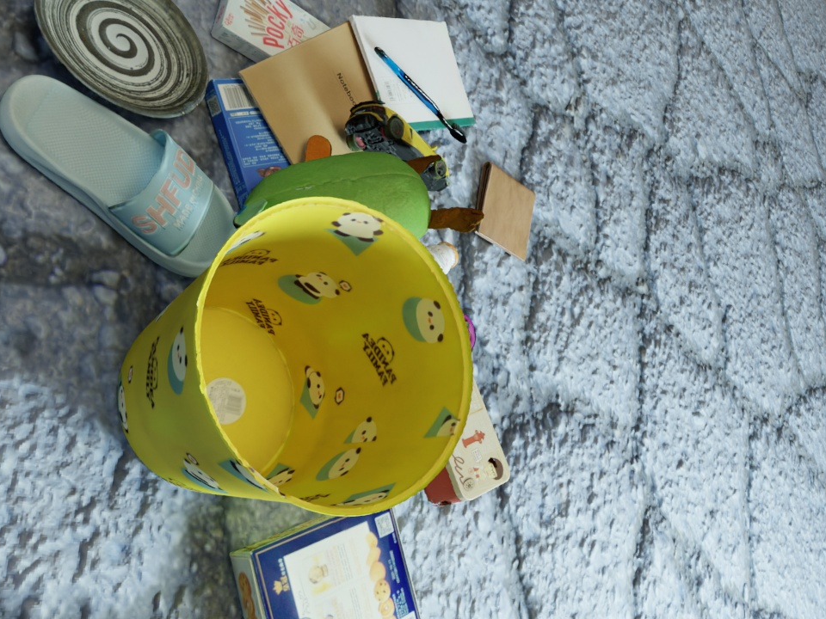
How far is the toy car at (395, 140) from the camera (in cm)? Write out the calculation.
Opposite edges: (346, 121), (450, 175)
True size ≈ 13.6 cm
Size in the image = √((450 − 346)² + (175 − 121)²) = 117 px
Focal length ≈ 790 px
Distance = focal length × true size ÷ size in the image = 790 × 13.6 ÷ 117 = 91.8 cm
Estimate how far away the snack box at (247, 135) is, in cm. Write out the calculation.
Opposite edges: (209, 81), (247, 198)
True size ≈ 13.3 cm
Size in the image = √((247 − 209)² + (198 − 81)²) = 123 px
Distance = focal length × true size ÷ size in the image = 790 × 13.3 ÷ 123 = 85.4 cm
